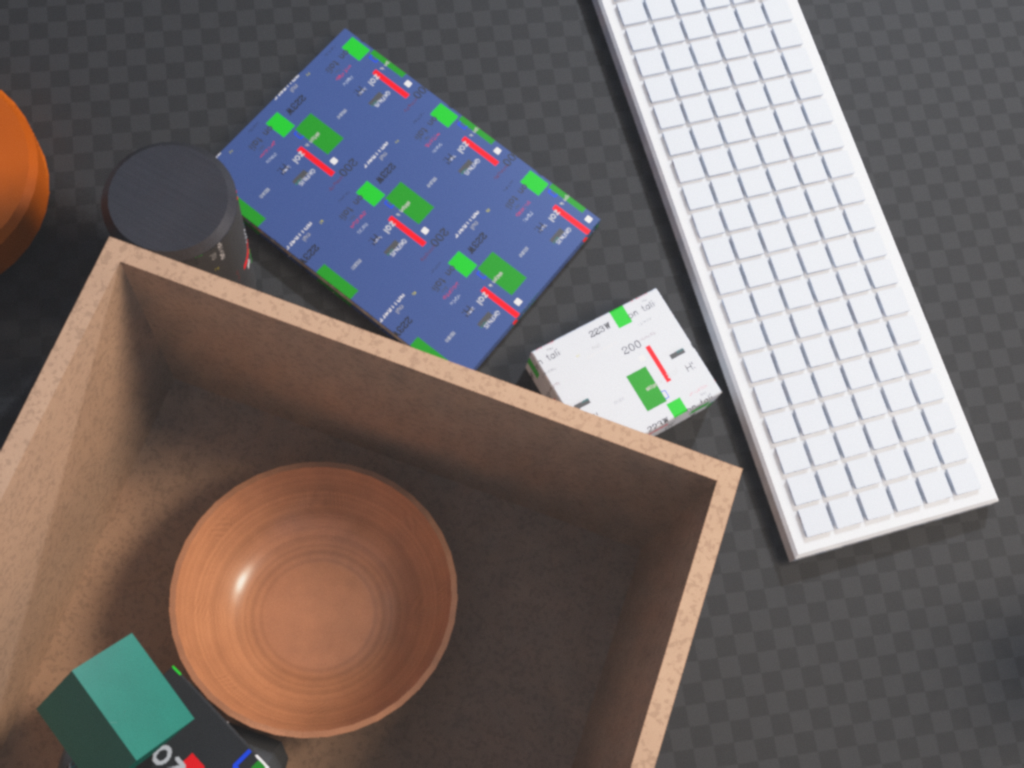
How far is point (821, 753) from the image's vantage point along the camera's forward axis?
2.288ft

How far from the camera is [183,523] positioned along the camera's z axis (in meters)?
0.70

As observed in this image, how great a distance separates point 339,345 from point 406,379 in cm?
3.5

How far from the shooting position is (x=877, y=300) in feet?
2.53

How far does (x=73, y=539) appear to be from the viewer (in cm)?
64.2

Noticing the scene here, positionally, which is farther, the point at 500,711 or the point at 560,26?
the point at 560,26

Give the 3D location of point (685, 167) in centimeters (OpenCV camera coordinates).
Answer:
(10.7, -13.3, 78.1)

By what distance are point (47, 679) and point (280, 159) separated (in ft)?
1.06

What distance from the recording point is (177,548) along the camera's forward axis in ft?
2.27

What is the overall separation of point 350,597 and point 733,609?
0.705 ft

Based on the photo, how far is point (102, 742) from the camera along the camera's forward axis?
527mm

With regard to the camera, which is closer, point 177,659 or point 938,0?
point 177,659

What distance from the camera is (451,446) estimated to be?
0.66 m

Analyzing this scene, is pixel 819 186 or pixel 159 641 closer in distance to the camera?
pixel 159 641

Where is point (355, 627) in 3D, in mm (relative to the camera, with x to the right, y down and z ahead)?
(-84, 130, 678)

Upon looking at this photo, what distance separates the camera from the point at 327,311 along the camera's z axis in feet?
2.45

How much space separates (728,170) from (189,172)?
333mm
